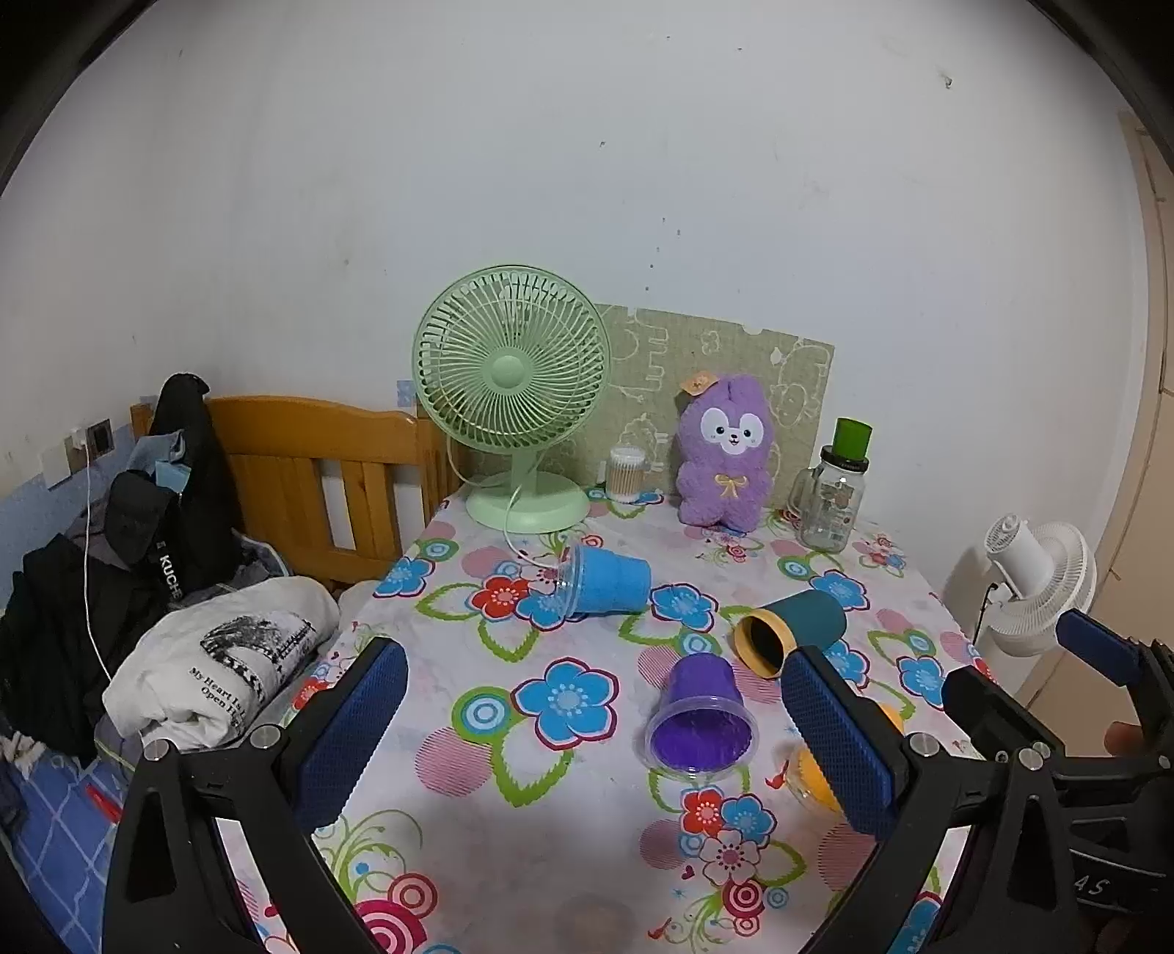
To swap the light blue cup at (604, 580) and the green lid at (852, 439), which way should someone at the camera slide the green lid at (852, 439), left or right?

Left

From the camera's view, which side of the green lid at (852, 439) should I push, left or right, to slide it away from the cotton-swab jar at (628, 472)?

Left

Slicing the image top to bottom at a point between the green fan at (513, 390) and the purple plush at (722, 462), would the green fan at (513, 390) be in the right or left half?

Left

